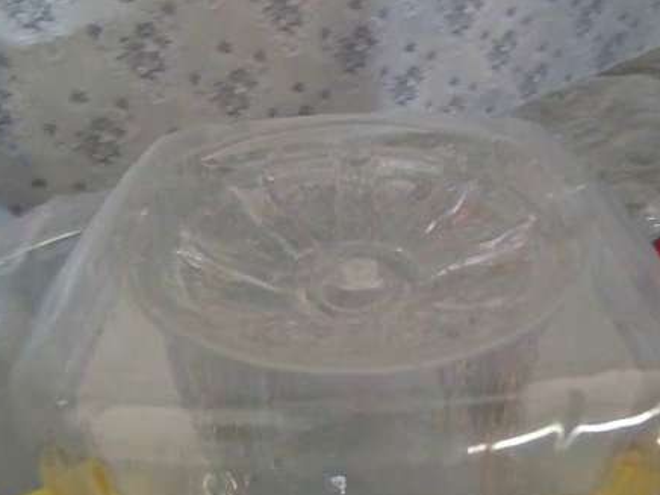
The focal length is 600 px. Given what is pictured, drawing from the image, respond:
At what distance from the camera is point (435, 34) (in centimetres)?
56.4

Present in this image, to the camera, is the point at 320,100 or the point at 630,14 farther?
the point at 630,14

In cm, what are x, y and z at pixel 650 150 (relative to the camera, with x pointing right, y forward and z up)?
(36.7, 66.7, 11.1)

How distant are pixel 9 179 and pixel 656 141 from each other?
0.664m

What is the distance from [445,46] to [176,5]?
270 mm

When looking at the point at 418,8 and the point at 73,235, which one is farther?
the point at 418,8

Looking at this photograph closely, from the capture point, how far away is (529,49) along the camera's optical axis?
645 millimetres

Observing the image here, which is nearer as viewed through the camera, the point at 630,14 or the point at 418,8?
the point at 418,8

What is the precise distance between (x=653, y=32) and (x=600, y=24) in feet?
0.378

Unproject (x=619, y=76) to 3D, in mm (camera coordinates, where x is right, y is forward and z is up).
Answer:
(365, 736, 215)

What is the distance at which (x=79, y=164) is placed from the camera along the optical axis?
496 mm

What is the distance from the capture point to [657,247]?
1.812 feet

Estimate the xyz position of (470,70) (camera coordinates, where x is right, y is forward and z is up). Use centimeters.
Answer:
(14.8, 62.6, 18.7)

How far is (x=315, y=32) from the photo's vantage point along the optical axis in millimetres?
504

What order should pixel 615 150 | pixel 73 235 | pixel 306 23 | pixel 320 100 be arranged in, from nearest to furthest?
pixel 73 235 < pixel 306 23 < pixel 320 100 < pixel 615 150

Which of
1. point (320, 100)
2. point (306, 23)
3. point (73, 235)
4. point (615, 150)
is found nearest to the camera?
point (73, 235)

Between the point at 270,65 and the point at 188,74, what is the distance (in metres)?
0.070

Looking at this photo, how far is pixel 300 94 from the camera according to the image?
1.794 feet

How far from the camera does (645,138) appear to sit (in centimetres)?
67.7

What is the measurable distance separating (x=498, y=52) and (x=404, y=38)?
13.2cm

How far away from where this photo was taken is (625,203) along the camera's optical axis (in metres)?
0.627

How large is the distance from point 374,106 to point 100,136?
26.3 cm

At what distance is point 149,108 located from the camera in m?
0.486
